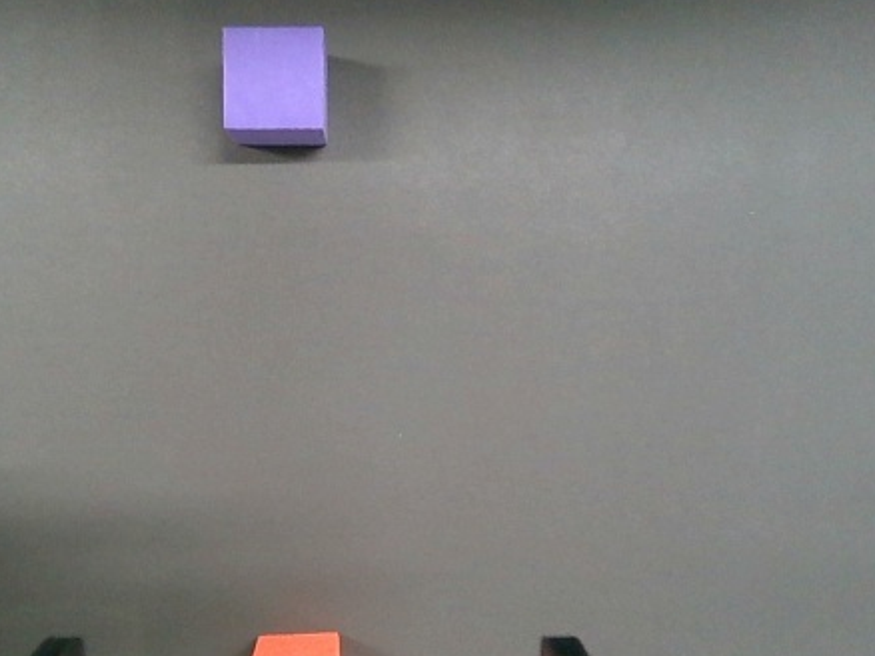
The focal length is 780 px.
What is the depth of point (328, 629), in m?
0.585
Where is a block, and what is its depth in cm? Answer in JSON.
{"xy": [274, 67], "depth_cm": 48.6}
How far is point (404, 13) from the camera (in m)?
0.526
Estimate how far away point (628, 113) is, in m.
0.534
